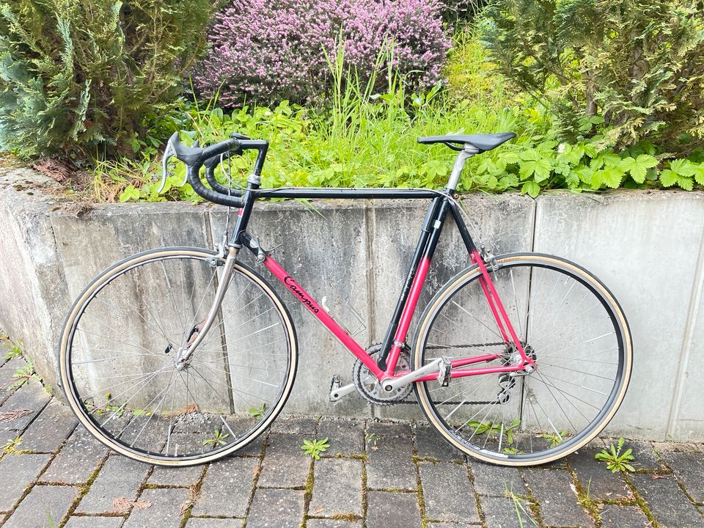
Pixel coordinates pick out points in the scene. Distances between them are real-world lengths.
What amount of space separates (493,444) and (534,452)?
22cm

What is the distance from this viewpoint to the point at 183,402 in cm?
309

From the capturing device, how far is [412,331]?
2871mm

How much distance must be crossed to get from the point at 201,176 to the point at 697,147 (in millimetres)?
2349

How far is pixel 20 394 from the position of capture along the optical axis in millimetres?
3307

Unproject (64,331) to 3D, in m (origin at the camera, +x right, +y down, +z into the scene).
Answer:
(-1.32, 0.31, 2.55)

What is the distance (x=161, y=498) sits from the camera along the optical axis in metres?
2.54

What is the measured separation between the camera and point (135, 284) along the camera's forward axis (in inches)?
113

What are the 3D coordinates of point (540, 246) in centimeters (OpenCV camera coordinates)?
(90, -9, 265)

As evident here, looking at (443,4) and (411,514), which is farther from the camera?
(443,4)

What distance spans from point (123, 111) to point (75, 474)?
1.97m

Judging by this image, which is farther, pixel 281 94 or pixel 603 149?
pixel 281 94

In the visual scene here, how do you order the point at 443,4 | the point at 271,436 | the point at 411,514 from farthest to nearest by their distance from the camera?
the point at 443,4 → the point at 271,436 → the point at 411,514

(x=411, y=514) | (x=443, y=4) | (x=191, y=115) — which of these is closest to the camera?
(x=411, y=514)

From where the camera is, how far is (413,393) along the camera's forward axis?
118 inches

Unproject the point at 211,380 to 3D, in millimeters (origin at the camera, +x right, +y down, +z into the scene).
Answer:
(-767, 639, 3031)

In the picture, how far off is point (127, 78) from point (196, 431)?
2024mm

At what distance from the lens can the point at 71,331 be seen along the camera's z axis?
256 cm

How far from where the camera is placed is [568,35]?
2.58 meters

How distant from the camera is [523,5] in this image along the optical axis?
2609mm

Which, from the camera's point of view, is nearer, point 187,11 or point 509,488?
point 509,488

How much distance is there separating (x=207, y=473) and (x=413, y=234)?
1.53 meters

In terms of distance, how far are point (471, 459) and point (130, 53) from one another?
2.86m
